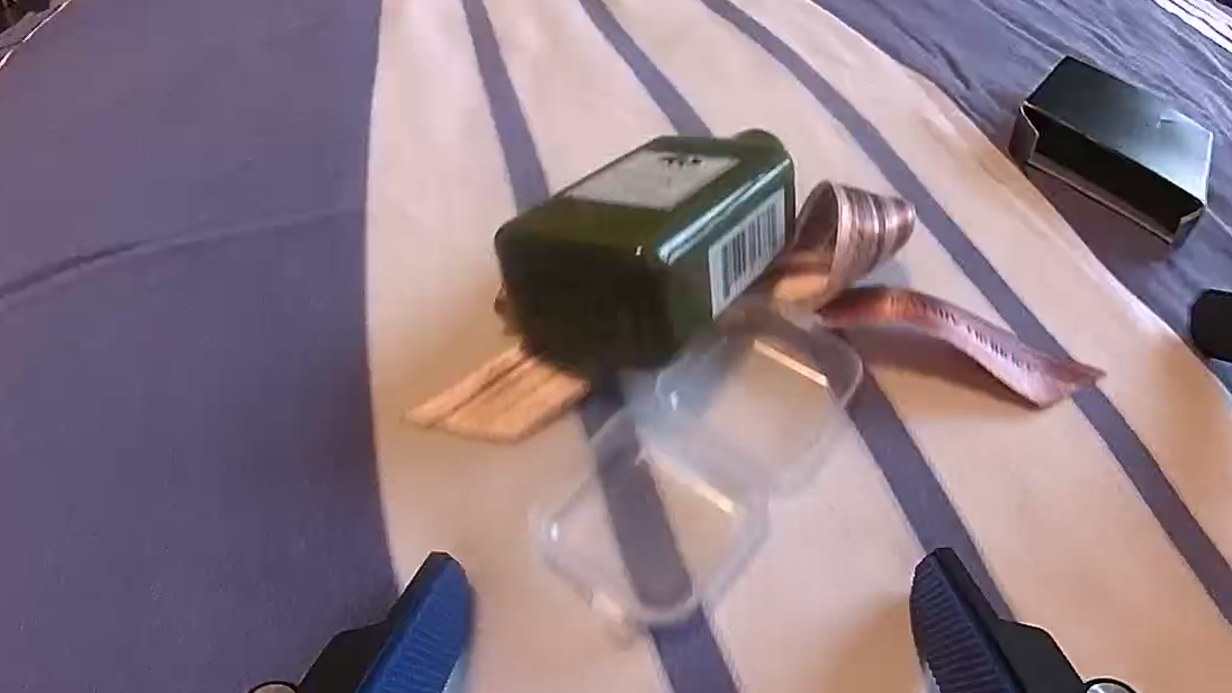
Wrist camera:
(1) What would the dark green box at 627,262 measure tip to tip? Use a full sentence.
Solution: A ruler laid along the dark green box at 627,262 would read about 67 mm.
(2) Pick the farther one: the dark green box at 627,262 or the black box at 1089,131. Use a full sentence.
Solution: In this photo, of the dark green box at 627,262 and the black box at 1089,131, the more distant one is the black box.
